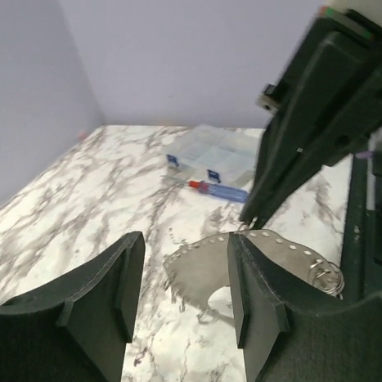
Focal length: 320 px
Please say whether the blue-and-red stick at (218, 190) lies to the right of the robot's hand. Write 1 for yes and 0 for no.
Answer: 1
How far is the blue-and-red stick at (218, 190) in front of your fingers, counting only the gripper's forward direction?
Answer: 31.5 cm
